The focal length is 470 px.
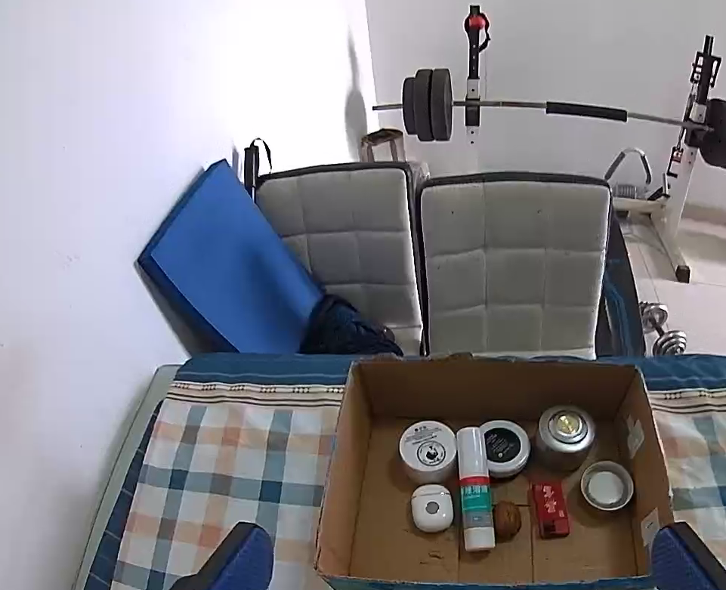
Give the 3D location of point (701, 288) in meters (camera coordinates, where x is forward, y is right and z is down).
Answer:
(1.596, 1.414, -0.094)

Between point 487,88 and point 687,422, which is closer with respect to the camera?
point 687,422

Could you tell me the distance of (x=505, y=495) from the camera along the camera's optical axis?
0.458 metres

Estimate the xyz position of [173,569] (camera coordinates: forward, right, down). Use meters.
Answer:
(0.451, -0.245, 0.305)

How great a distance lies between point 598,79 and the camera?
1.747m

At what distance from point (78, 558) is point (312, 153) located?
1.269m

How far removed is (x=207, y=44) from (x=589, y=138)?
5.652 ft

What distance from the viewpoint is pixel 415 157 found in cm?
214.4

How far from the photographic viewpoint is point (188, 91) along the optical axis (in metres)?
0.801

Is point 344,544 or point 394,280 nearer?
point 344,544

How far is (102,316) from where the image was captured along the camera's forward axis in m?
0.633

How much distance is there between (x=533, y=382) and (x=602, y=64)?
6.136 feet

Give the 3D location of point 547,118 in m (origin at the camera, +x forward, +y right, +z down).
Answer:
(1.891, 0.782, -0.836)

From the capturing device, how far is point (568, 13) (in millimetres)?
1595

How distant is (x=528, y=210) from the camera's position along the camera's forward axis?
0.829m

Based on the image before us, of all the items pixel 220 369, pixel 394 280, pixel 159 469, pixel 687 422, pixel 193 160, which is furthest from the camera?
pixel 394 280

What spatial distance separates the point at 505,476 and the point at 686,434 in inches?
9.77

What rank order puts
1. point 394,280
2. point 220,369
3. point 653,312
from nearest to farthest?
point 220,369 → point 394,280 → point 653,312

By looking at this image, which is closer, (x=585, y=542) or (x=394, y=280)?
(x=585, y=542)

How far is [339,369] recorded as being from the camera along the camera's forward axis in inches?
25.52

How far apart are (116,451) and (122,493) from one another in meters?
0.104

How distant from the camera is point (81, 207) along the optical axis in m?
0.584

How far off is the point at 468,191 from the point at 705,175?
1.868 meters
